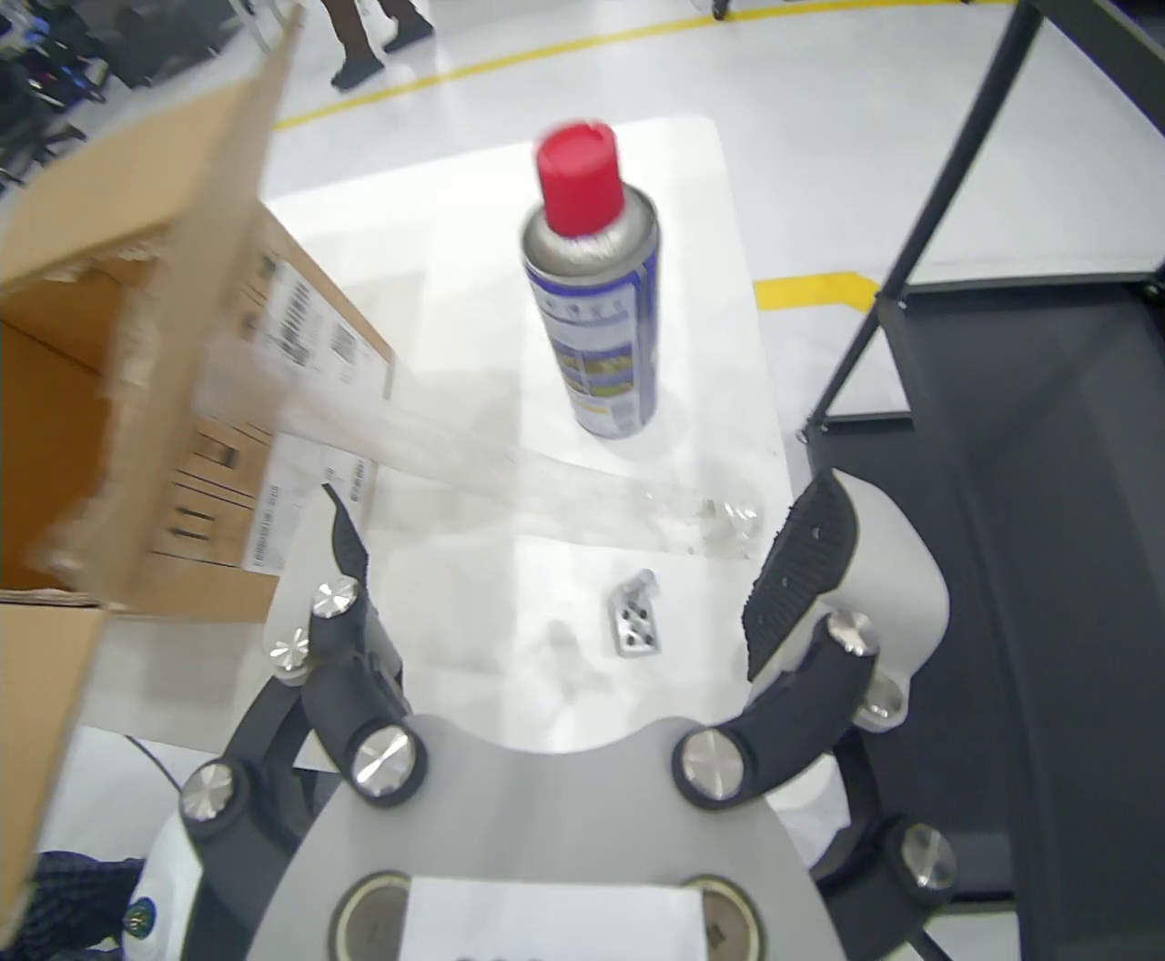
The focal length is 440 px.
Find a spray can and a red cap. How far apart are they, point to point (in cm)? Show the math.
Spray can: pixel (592, 238), depth: about 17.3 cm
Red cap: pixel (576, 158), depth: about 15.4 cm
Offset in the image plane: about 2.1 cm
Depth offset = 17.3 - 15.4 = 1.9 cm
Distance = sqrt(offset in the image plane^2 + depth offset^2) = sqrt(2.1^2 + 1.9^2) = 2.8 cm
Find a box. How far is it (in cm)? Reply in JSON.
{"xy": [143, 245], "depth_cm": 26.5}
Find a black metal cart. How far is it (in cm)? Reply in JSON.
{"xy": [1025, 459], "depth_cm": 43.0}
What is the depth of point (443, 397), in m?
0.367
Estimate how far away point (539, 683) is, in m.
0.275
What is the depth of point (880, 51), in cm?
129.3
